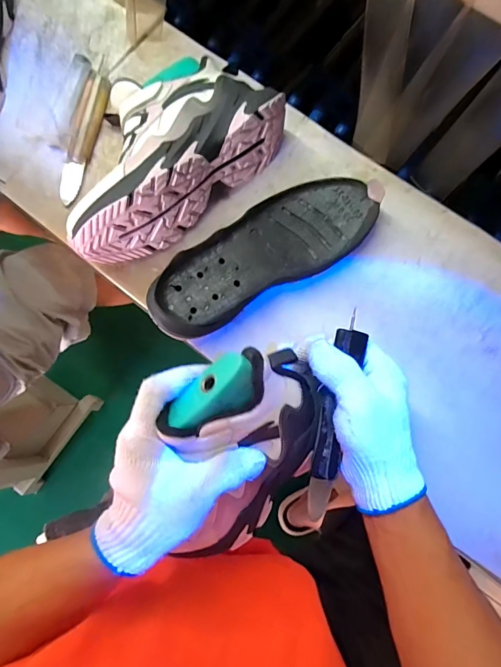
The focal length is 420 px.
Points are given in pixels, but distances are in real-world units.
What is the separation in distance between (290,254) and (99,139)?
26.8 cm

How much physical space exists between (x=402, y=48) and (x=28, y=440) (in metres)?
1.027

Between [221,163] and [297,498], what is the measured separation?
0.858 metres

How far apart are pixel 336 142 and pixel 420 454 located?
0.362 meters

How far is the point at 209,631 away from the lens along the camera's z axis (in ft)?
1.157

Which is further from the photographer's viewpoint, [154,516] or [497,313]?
[497,313]

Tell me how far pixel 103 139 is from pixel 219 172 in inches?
6.59

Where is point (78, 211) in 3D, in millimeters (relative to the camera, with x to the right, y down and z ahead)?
(-162, -115, 395)

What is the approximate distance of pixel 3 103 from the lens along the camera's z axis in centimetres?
51.1

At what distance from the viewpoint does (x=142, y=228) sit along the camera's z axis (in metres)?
0.422

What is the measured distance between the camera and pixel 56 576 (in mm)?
335

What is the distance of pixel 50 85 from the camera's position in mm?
509

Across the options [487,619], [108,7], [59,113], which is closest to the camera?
[487,619]

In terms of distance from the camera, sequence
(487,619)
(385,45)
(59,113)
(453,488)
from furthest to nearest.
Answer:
(59,113)
(453,488)
(385,45)
(487,619)

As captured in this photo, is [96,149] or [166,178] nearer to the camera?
[166,178]

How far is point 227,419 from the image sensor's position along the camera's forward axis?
33.7 centimetres

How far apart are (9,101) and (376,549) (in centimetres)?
63.7

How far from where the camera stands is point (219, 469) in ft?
1.095

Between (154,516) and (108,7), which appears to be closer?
(154,516)

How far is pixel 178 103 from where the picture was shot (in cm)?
42.5

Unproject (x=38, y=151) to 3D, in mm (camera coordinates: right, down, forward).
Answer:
(-250, -216, 496)

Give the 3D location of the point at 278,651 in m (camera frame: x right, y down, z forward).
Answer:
(0.022, 0.255, 0.336)

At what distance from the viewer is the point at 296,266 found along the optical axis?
1.474ft
